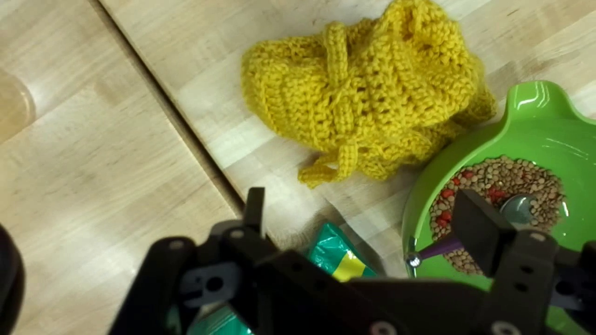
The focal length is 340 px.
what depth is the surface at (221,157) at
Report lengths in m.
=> Somewhere near 0.311m.
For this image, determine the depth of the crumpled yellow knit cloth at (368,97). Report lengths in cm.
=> The crumpled yellow knit cloth at (368,97) sits about 22.2cm away.
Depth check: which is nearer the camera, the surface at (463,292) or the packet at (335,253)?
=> Closer: the surface at (463,292)
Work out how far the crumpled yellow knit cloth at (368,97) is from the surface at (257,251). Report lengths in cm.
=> Looks like 14.8cm.
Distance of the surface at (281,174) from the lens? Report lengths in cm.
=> 31.5cm from the camera.
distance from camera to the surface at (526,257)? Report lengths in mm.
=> Close to 97mm.
